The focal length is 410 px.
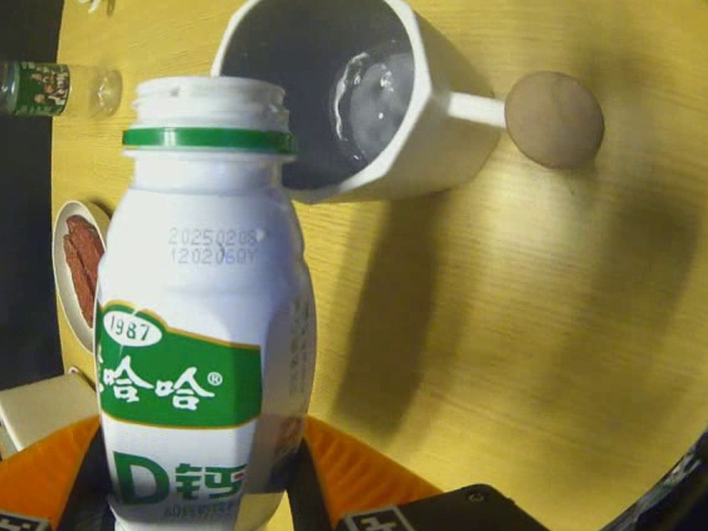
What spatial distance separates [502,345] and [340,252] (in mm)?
111

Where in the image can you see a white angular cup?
[390, 155]

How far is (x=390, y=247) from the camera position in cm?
22.4

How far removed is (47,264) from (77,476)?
0.694m

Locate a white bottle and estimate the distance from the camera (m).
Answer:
[201, 317], 0.073 m

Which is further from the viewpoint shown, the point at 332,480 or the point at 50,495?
the point at 332,480

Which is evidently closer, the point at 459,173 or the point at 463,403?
the point at 459,173

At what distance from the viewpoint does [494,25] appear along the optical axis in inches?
6.36

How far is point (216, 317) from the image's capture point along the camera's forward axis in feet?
0.244

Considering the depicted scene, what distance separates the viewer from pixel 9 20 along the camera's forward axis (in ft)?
1.373

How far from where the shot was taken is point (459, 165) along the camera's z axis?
0.153 meters

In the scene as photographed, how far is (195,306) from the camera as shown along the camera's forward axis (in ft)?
0.240

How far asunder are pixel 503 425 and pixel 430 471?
0.061 metres

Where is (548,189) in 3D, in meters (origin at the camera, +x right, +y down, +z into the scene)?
(0.095, -0.038, 0.175)

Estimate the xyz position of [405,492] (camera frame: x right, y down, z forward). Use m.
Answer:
(0.020, 0.068, 0.095)

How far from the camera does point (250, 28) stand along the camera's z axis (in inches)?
4.61

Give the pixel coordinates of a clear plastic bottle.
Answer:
(6,88)

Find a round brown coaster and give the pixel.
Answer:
(552, 118)

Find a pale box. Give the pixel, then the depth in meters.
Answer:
(44,404), 0.386 meters

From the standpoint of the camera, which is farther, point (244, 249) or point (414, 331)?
point (414, 331)

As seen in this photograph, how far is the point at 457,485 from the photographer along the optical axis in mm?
221

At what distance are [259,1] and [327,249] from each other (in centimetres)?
16.5

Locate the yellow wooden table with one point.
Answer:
(579, 330)
